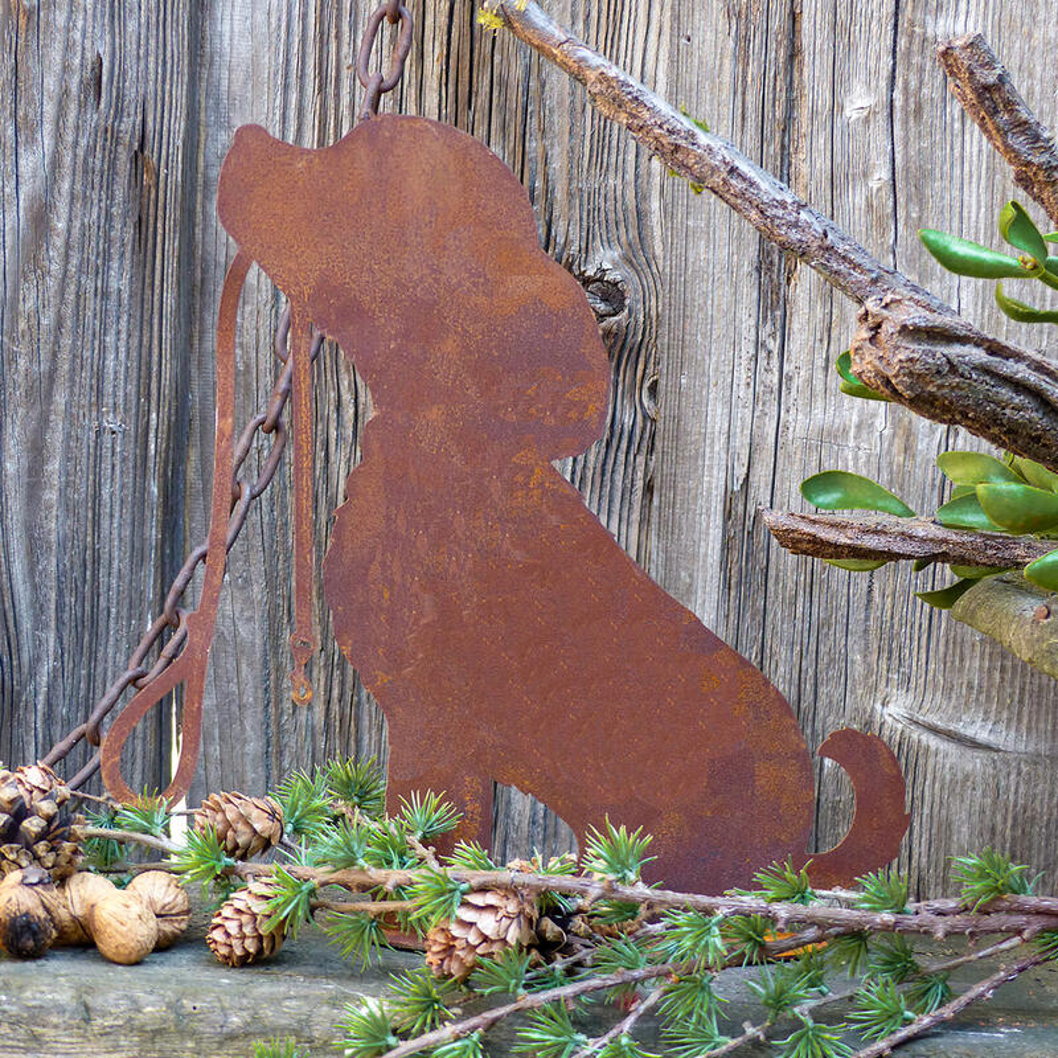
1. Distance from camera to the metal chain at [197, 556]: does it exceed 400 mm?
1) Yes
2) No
1)
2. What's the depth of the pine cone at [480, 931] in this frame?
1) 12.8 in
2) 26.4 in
2)
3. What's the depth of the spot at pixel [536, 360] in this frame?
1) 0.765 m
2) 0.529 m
1)
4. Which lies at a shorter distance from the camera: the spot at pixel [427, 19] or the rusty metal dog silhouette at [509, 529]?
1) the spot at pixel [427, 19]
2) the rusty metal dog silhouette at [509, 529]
2)
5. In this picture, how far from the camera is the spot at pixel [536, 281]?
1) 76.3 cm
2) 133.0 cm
1)
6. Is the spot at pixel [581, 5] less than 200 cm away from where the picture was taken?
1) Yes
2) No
1)
